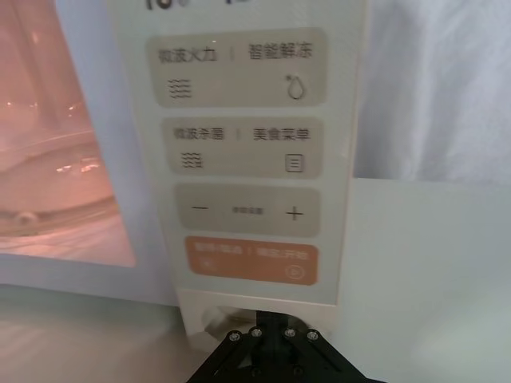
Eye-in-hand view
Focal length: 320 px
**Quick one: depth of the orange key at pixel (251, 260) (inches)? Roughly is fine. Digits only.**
5

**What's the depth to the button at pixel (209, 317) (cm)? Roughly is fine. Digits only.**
16

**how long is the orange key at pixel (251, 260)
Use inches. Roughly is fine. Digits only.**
2

